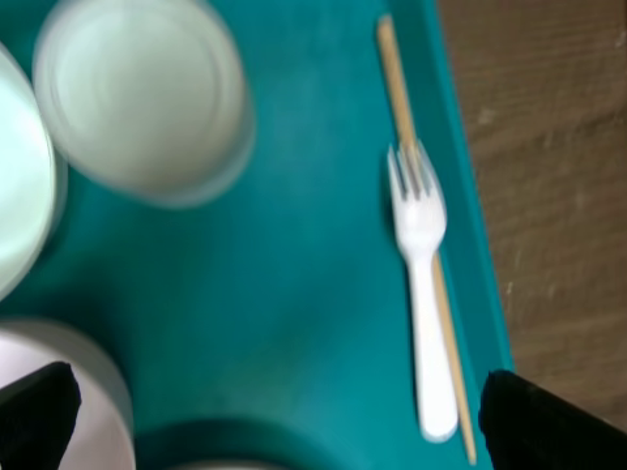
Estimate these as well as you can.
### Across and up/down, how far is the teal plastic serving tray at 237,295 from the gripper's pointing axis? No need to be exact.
Left: 2 cm, then down: 5 cm

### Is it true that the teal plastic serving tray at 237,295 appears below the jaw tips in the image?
No

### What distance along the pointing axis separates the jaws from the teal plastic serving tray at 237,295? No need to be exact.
Approximately 11 cm

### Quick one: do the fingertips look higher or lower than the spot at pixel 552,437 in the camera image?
Higher

